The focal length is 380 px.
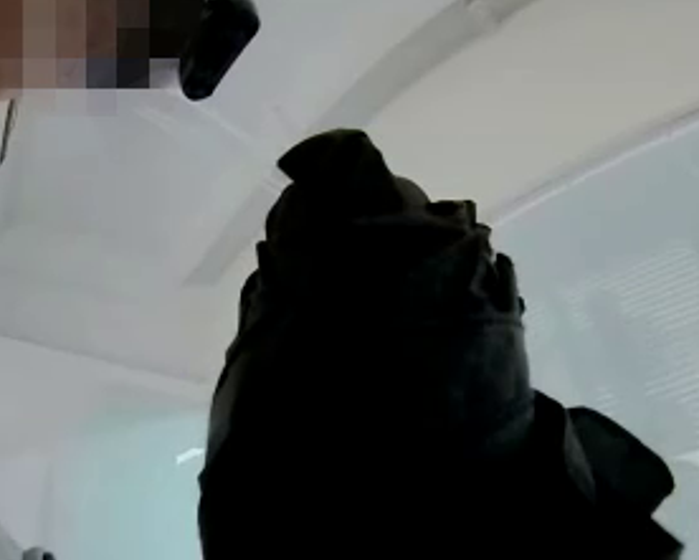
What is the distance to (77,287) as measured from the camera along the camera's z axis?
7.800 ft

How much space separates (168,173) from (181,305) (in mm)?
1077

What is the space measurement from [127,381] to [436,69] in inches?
101.84

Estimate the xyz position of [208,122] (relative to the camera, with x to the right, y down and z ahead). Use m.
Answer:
(-0.702, -0.804, 1.988)

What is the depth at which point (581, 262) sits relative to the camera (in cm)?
105.1

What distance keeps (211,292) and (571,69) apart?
2.654m

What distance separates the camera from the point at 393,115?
7.151ft

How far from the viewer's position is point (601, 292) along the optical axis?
0.962m

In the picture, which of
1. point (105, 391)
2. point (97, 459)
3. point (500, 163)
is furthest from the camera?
point (105, 391)

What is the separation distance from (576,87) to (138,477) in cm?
290.3

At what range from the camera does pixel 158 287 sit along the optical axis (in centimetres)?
276.0

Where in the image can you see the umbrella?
[376,452]

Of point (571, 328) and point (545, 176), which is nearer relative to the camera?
point (571, 328)

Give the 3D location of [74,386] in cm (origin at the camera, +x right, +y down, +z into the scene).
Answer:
(-173.9, 53.4, 216.3)

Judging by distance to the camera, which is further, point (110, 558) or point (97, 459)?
point (97, 459)

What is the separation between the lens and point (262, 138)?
216.0 cm

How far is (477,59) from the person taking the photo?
1872 mm

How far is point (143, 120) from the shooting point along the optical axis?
1.860 meters
